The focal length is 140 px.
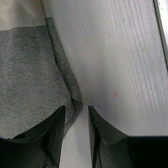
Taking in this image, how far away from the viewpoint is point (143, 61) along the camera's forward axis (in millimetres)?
139

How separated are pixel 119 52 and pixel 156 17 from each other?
0.05 meters

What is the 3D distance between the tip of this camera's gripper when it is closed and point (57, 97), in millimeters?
32

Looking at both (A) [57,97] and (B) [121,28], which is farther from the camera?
(A) [57,97]

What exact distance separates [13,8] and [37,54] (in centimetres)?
5.9

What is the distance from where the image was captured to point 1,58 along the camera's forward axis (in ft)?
0.56

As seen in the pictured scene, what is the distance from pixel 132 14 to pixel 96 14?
0.04 metres

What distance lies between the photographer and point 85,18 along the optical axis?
14.3 cm

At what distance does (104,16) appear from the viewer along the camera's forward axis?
13.8 centimetres

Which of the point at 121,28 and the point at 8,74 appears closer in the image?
the point at 121,28

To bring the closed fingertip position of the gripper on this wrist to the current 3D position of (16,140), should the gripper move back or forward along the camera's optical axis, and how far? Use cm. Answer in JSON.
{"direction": "back", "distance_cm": 8.5}

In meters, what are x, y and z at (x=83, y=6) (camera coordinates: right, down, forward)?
(-0.001, -0.080, 0.141)

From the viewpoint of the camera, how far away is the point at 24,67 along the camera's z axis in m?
0.17

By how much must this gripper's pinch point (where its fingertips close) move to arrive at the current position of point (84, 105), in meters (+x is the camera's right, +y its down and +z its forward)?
(0.007, 0.000, 0.014)

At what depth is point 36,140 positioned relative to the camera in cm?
6.1

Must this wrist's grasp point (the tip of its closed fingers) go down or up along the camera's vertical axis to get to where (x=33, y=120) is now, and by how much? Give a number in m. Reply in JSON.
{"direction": "down", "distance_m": 0.022}

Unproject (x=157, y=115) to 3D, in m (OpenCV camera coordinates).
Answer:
(0.079, 0.034, 0.146)

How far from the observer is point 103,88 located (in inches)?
6.01

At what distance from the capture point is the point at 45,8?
0.15 meters

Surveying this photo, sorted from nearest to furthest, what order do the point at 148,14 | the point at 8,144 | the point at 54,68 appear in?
the point at 8,144 < the point at 148,14 < the point at 54,68

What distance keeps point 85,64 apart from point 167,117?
0.10m

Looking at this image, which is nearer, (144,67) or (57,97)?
(144,67)

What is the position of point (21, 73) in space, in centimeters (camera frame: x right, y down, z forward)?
(-7.7, -1.3, 16.8)

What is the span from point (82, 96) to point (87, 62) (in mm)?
40

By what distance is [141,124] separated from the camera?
5.95 inches

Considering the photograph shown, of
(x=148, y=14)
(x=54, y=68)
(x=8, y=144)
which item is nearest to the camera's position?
(x=8, y=144)

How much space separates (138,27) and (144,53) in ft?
0.09
